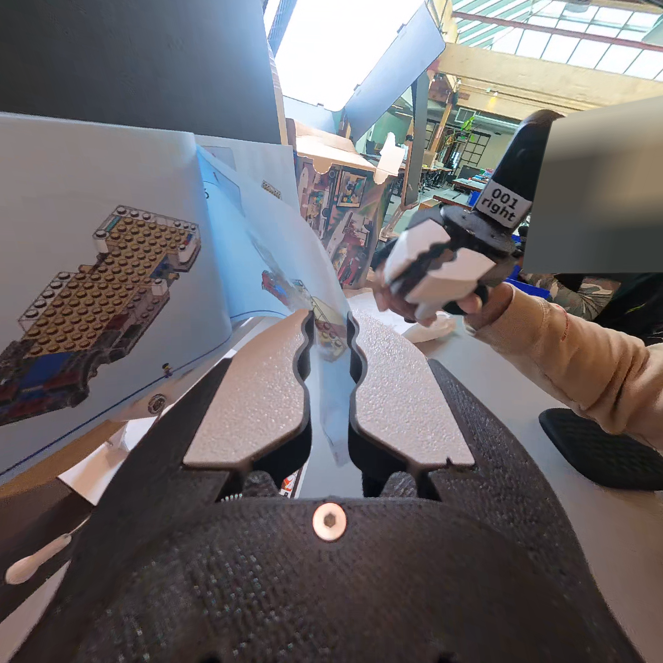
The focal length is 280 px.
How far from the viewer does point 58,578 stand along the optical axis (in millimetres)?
206

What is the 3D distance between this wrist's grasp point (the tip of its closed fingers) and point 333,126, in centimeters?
65.7

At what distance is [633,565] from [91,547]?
0.511m

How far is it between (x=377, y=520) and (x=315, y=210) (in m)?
0.536

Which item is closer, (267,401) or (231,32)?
(267,401)

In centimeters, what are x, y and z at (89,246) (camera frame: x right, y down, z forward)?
(-9.9, -3.5, 11.4)

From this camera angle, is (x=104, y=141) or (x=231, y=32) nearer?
(x=104, y=141)

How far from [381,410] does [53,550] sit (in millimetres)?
280

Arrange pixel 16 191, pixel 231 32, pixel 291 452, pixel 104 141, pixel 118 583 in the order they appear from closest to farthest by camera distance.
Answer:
1. pixel 118 583
2. pixel 291 452
3. pixel 16 191
4. pixel 104 141
5. pixel 231 32

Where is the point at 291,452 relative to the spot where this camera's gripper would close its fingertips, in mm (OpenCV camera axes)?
(-10, 40, -73)

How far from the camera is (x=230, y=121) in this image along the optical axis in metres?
0.216

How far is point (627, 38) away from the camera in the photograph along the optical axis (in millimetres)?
4113

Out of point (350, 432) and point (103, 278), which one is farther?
point (103, 278)

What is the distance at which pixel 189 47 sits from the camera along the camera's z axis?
174 millimetres

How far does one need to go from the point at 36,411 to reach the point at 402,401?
139mm

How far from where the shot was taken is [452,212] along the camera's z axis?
0.253 m

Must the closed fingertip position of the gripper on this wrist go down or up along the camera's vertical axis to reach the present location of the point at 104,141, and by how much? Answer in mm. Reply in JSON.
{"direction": "up", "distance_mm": 69}

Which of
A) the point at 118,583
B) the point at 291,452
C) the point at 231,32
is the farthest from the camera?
the point at 231,32

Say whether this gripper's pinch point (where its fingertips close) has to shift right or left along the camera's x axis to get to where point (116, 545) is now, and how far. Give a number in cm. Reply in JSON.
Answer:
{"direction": "left", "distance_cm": 3.8}

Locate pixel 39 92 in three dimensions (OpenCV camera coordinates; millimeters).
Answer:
(-112, -92, 107)

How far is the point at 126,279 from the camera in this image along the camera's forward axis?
13.0 cm

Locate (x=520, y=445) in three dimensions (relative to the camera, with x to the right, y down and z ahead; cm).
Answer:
(4.6, 2.8, 6.8)

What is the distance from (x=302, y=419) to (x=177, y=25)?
0.782ft

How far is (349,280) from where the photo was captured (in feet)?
2.181

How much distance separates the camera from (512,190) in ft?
0.765

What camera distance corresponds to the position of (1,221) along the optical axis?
0.090 m

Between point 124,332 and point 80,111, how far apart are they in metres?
0.097
